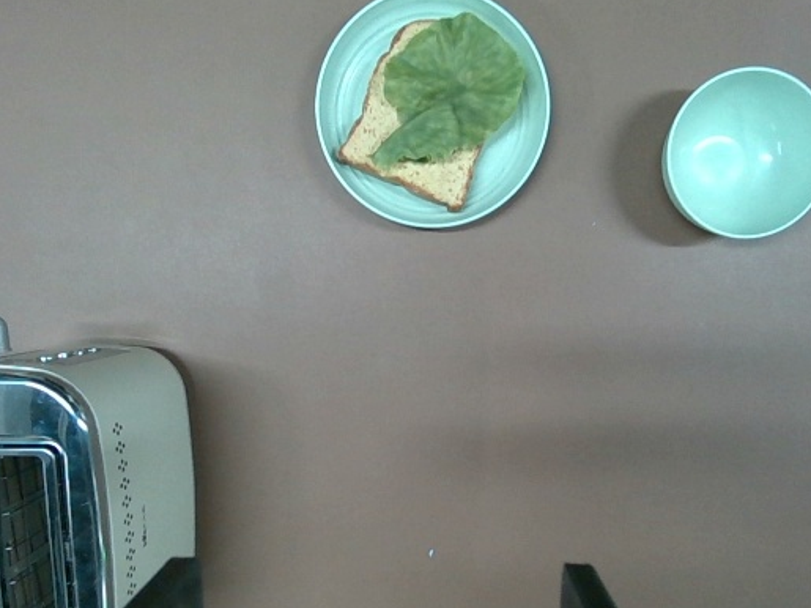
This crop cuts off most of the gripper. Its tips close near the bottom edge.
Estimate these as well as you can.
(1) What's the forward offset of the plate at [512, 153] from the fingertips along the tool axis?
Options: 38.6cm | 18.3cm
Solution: 38.6cm
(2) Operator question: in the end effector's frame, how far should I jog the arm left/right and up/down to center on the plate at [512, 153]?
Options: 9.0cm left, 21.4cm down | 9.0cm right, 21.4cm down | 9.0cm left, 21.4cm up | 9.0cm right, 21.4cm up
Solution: 9.0cm right, 21.4cm up
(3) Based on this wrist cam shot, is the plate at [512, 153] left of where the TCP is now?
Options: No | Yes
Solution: No
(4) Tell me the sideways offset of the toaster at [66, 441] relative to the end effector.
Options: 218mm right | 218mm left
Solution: 218mm left
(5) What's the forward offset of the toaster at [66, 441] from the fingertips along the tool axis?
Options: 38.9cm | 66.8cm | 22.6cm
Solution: 22.6cm
